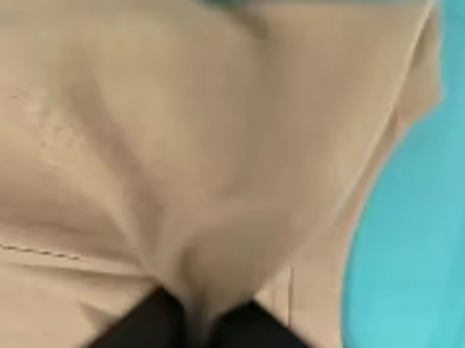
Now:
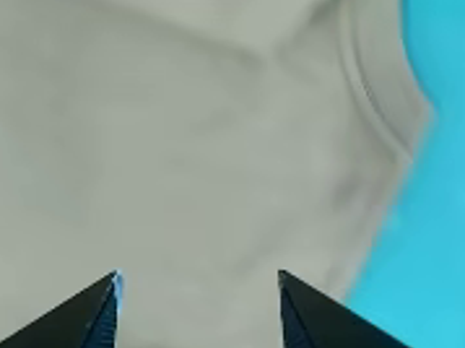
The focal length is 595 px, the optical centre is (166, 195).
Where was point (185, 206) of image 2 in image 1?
out of view
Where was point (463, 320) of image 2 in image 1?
out of view
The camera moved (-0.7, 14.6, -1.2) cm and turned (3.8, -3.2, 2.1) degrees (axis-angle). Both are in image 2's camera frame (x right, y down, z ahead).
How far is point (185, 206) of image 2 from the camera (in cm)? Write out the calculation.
In image 1: out of view, so can't triangulate
Depth: about 30.0 cm
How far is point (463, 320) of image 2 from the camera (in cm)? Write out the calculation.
In image 1: out of view, so can't triangulate
Depth: about 30.0 cm
